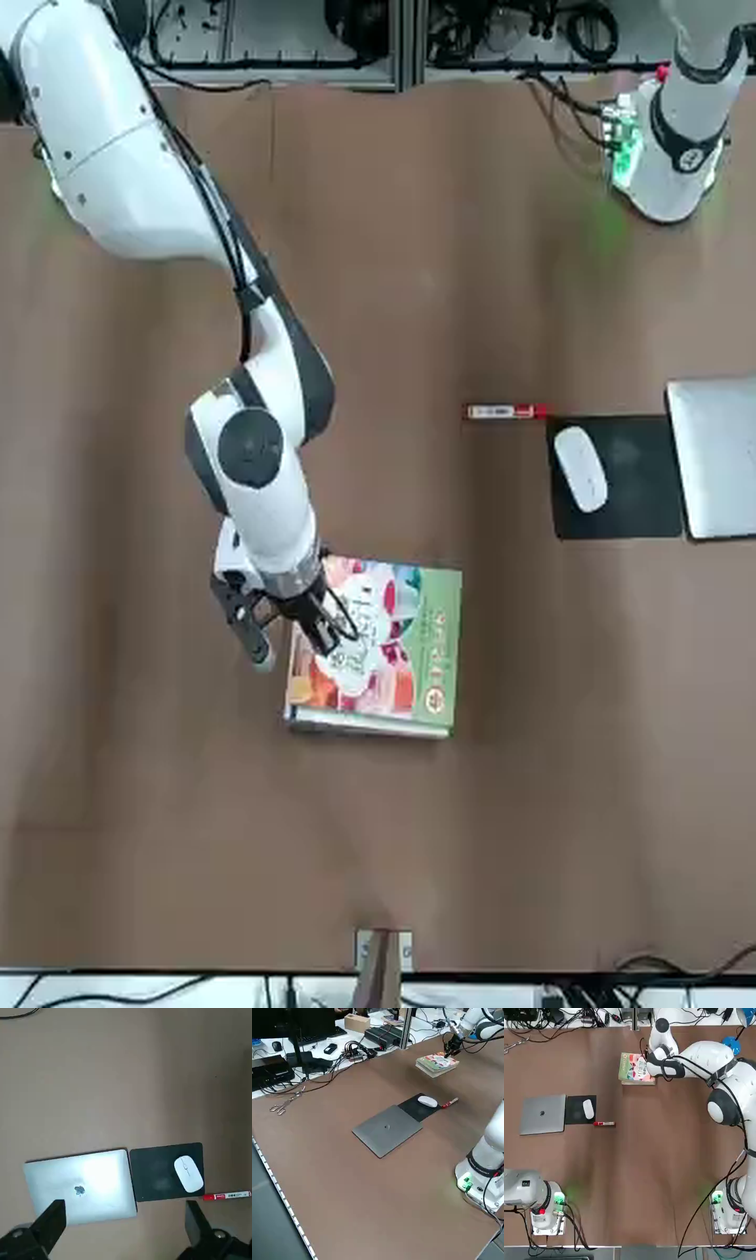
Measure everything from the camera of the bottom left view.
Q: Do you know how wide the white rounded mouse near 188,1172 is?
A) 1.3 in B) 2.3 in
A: B) 2.3 in
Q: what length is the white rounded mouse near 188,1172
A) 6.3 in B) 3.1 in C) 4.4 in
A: C) 4.4 in
